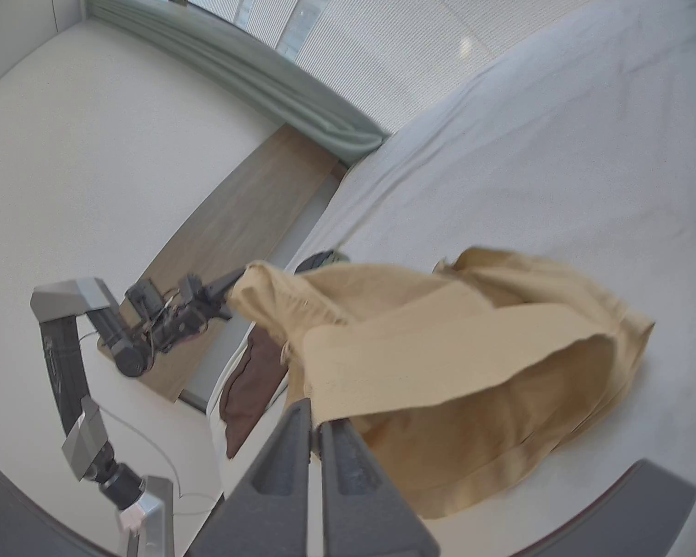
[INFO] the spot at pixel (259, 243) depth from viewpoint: 1010 mm
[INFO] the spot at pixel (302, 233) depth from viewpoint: 1164 mm
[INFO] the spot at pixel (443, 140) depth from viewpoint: 546 mm
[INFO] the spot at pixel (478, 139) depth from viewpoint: 411 mm
